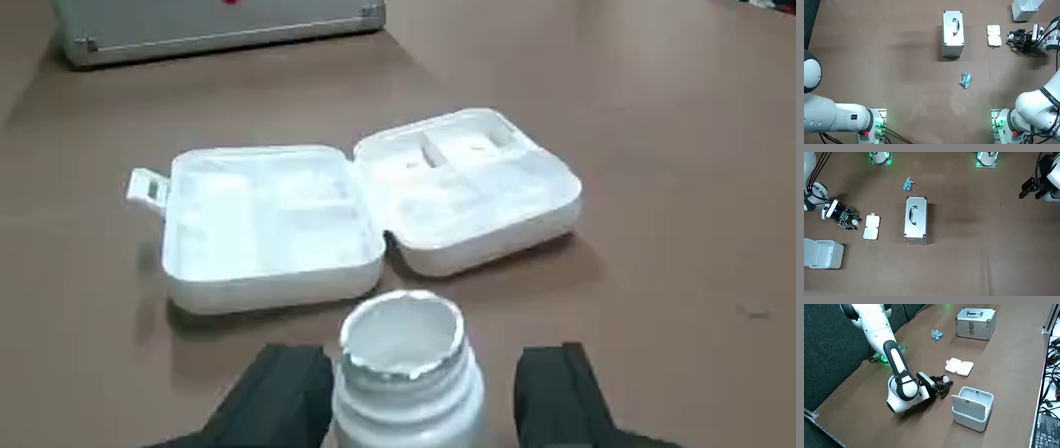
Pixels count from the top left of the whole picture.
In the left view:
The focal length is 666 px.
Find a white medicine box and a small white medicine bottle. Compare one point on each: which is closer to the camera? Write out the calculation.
White medicine box: at (359, 204), depth ≈ 27.1 cm
Small white medicine bottle: at (405, 420), depth ≈ 12.9 cm
Comparison: 12.9 < 27.1
Closer: small white medicine bottle
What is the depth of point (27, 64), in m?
0.528
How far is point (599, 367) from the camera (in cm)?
20.2
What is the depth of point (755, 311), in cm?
22.3
